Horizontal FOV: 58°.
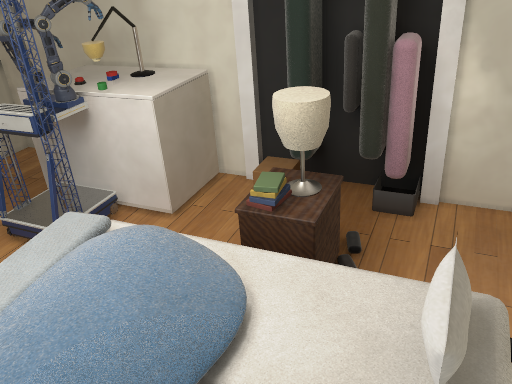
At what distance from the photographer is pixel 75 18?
4.082m

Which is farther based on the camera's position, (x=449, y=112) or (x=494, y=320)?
(x=449, y=112)

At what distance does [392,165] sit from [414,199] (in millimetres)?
328

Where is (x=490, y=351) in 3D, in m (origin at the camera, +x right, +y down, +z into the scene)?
(0.787, 0.535, 1.538)

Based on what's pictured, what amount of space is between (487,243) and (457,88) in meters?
1.043

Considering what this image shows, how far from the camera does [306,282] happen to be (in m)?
1.916

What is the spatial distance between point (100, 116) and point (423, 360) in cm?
276.7

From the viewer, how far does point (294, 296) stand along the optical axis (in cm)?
184.4

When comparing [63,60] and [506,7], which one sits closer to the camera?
[506,7]

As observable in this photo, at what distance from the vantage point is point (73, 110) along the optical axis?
3182 mm

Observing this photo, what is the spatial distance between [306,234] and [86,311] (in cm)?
113.1

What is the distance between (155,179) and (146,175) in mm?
81

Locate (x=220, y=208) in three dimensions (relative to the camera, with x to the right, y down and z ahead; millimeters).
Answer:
(-280, 130, 3616)

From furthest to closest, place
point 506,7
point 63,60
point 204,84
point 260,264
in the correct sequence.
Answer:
point 63,60 > point 204,84 > point 506,7 > point 260,264

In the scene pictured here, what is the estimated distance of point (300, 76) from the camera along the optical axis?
313.9 cm

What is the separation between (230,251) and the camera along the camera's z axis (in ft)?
7.057

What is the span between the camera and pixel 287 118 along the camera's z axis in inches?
88.91

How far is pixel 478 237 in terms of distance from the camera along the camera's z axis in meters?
3.040

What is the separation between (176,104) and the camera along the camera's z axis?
339.7 centimetres

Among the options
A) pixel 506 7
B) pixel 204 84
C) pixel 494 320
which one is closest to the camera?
pixel 494 320

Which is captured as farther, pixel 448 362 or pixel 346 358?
pixel 346 358

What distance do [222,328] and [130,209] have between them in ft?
7.589

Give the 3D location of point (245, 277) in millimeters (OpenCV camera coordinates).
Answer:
(-45, 368, 1972)
